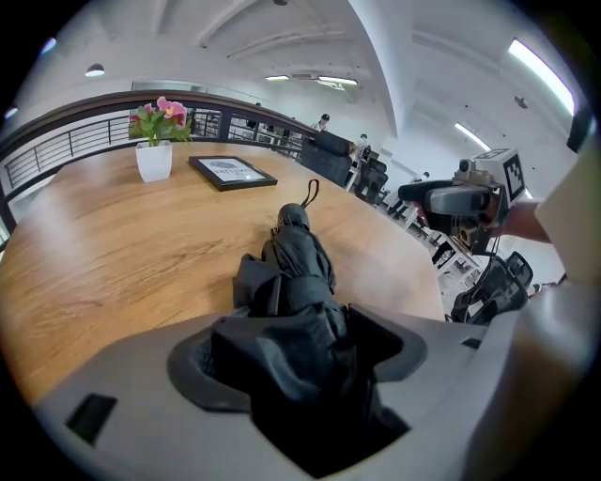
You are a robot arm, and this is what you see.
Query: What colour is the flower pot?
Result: The flower pot is white.
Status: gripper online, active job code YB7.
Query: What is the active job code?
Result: The active job code is YB7.
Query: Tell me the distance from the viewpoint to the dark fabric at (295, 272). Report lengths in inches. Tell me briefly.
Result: The dark fabric at (295, 272) lies at roughly 4.2 inches from the camera.
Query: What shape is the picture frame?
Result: Rectangular.
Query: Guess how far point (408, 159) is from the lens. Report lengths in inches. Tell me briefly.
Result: The z-distance from the camera to point (408, 159) is 124.6 inches.
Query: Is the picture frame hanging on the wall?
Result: No, it's lying on the table.
